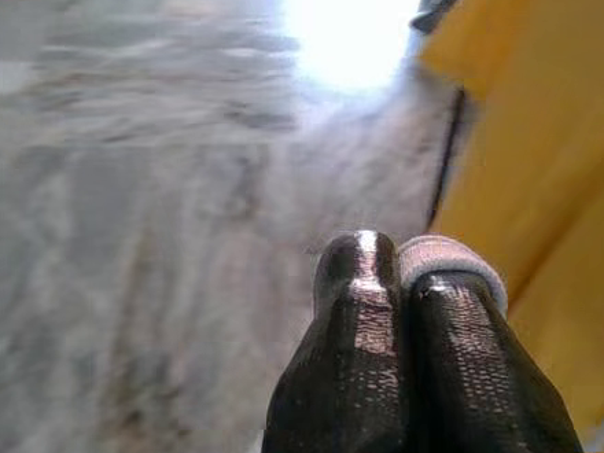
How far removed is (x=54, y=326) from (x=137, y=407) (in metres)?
0.209

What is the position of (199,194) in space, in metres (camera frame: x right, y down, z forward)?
(-0.203, -0.065, 1.161)

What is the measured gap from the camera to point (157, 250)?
1057 mm

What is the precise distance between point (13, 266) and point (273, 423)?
42.74 inches

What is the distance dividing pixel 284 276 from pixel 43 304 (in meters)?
0.403

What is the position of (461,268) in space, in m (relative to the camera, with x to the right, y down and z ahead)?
(0.024, 0.006, 0.081)

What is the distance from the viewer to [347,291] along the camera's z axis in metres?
0.075

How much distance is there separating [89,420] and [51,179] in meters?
0.532

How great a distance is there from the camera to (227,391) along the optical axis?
2.881 feet

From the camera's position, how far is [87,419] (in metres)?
0.857

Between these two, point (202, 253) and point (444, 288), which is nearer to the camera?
point (444, 288)

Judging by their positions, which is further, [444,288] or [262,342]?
[262,342]

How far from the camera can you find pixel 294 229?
3.614 feet

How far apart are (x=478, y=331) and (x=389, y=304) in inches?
0.45

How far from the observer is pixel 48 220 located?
1100 millimetres

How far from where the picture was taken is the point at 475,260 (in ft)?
0.268

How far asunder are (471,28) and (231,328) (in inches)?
24.44

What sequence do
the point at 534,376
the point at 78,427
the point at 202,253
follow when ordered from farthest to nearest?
1. the point at 202,253
2. the point at 78,427
3. the point at 534,376

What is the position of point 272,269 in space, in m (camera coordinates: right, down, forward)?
(-0.051, 0.079, 1.034)

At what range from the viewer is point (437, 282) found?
0.250 feet

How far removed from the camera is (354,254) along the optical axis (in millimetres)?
83

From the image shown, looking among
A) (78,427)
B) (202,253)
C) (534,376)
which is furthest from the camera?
(202,253)

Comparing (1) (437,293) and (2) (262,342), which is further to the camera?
(2) (262,342)
